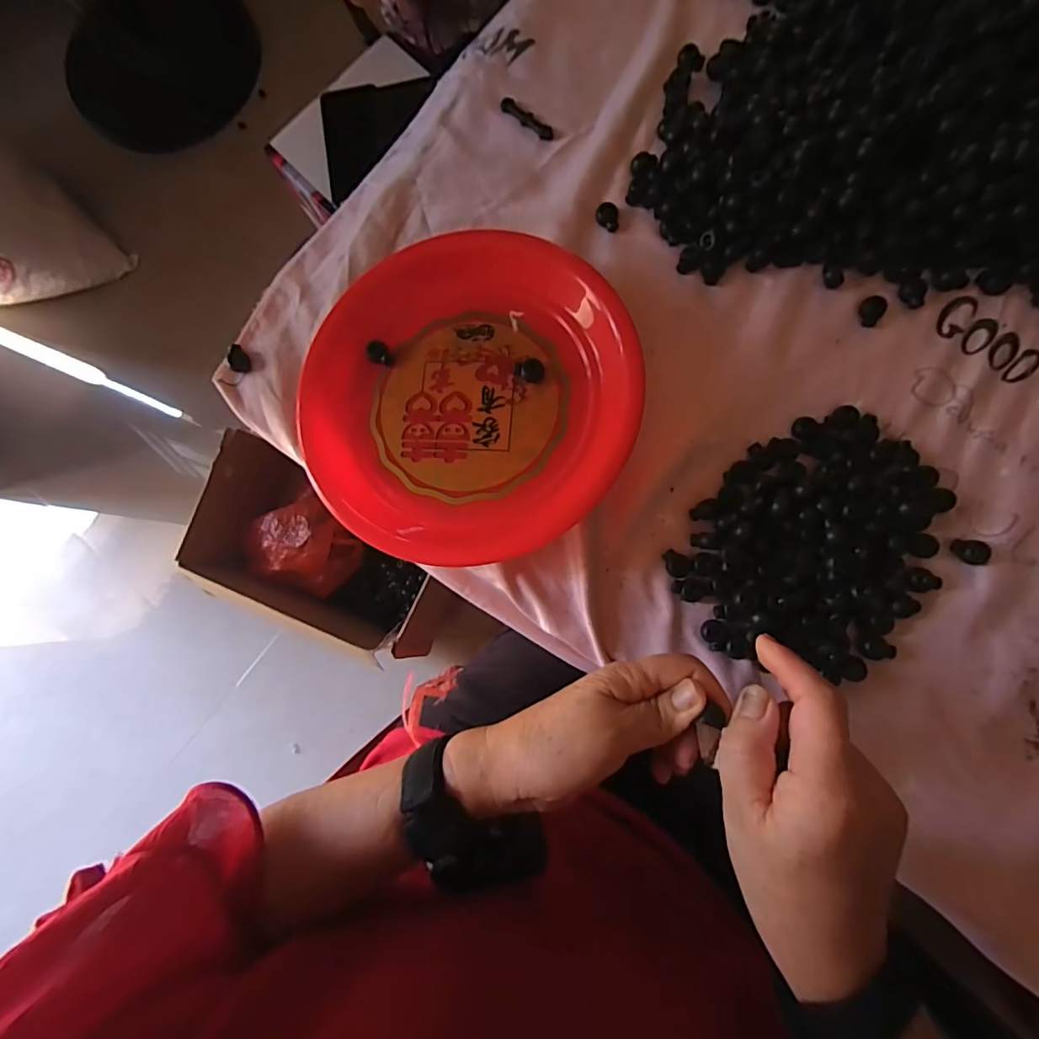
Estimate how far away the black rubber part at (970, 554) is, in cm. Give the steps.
Edges: (948, 549), (992, 553)
True size ≈ 3.2 cm
Apparent size = √((992 - 948)² + (553 - 549)²) = 44 px
Focal length ≈ 510 px
Depth = focal length · true size / apparent size = 510 · 3.2 / 44 = 37.1 cm
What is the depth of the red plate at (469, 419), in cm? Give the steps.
Edges: (297, 396), (644, 396)
True size ≈ 27.4 cm
Apparent size = 644 - 297 = 347 px
Depth = focal length · true size / apparent size = 510 · 27.4 / 347 = 40.3 cm
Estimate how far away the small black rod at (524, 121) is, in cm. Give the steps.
Edges: (501, 100), (554, 138)
True size ≈ 5.7 cm
Apparent size = √((554 - 501)² + (138 - 100)²) = 65 px
Depth = focal length · true size / apparent size = 510 · 5.7 / 65 = 44.7 cm
